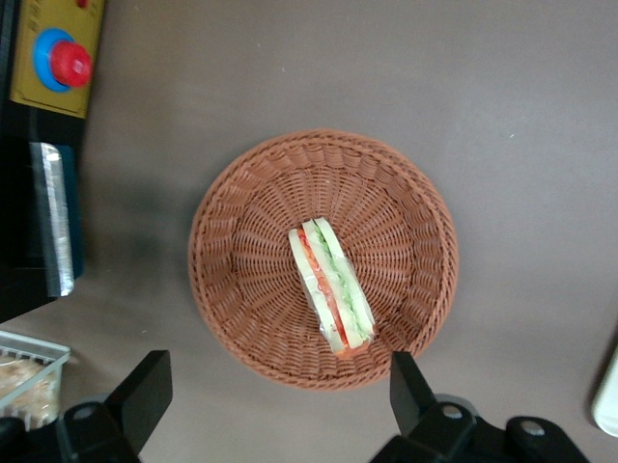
true distance the point at (29, 355) to the sandwich at (332, 285) = 0.43 meters
camera range to the point at (404, 371) = 0.13 meters
the sandwich at (332, 285) distance from viewpoint = 0.38 meters
the point at (29, 355) depth = 0.50 meters
3D dist the point at (501, 163) to the point at (79, 260) = 0.51 meters
